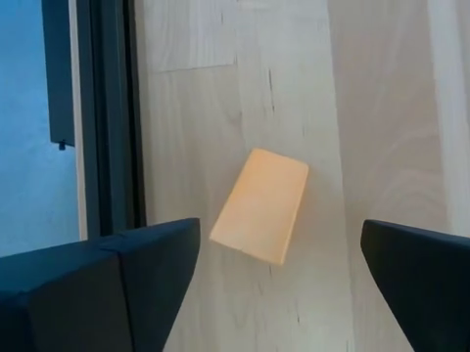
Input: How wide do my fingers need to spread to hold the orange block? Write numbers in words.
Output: thirty-three millimetres
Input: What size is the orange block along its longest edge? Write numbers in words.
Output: fifty millimetres
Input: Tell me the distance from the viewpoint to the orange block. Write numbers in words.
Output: one hundred fifty-two millimetres
